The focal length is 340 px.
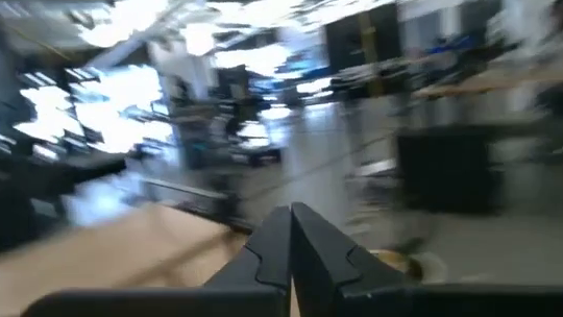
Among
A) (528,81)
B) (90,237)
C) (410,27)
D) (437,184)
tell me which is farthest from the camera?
(410,27)

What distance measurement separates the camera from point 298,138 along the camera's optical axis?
4.00m

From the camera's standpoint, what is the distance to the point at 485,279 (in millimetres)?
1687

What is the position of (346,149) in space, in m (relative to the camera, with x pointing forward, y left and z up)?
(3.772, -0.709, 0.098)

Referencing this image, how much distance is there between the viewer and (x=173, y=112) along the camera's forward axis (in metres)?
3.86

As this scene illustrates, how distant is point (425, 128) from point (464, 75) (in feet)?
1.92

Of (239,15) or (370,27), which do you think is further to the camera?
(239,15)

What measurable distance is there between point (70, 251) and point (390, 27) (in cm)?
304.4

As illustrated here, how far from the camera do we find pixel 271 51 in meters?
3.83

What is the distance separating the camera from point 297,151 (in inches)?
158.97

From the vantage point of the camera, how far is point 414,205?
2526 millimetres

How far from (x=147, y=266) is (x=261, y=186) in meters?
3.44

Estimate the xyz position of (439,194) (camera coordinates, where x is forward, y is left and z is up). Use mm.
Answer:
(2401, -1088, -249)

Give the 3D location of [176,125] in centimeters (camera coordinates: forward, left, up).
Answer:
(390.4, 123.9, 38.7)

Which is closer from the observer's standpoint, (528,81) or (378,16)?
(528,81)

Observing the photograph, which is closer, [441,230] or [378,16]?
[441,230]

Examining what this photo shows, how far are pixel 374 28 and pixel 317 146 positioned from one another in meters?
1.45

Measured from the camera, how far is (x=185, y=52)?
380.1 cm

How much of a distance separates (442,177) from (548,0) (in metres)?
1.49

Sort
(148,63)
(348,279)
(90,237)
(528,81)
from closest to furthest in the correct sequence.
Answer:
(348,279)
(90,237)
(528,81)
(148,63)

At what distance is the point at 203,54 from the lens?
387.1 cm

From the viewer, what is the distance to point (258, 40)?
12.561 feet

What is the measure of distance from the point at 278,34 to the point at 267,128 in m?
1.07
